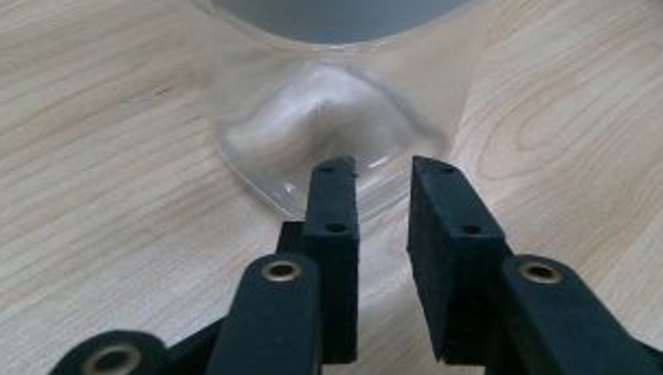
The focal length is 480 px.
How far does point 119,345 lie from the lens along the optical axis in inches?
2.30

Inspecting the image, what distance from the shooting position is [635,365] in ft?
0.176

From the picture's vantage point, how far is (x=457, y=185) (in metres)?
0.094

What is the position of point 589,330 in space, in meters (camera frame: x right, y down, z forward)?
(0.032, 0.018, 0.059)

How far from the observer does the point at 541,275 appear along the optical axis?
0.072 m

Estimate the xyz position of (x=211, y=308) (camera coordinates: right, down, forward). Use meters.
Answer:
(-0.044, 0.044, 0.176)

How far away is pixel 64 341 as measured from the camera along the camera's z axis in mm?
144

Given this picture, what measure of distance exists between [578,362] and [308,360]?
31 millimetres

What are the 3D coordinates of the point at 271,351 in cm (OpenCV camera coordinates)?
(-0.7, 1.9, 5.6)

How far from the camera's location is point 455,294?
0.078 m

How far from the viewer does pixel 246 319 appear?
61 mm

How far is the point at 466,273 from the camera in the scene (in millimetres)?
77

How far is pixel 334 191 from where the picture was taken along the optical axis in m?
0.094
